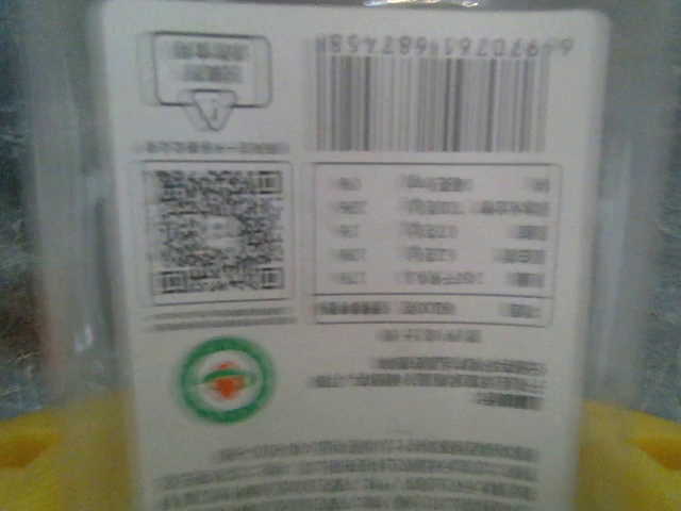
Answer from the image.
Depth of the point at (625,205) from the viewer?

4.4 in

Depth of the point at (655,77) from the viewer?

4.2 in

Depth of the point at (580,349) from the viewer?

4.6 in

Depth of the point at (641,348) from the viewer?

4.6 in

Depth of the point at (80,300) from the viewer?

4.1 in

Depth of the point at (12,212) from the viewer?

4.0 in

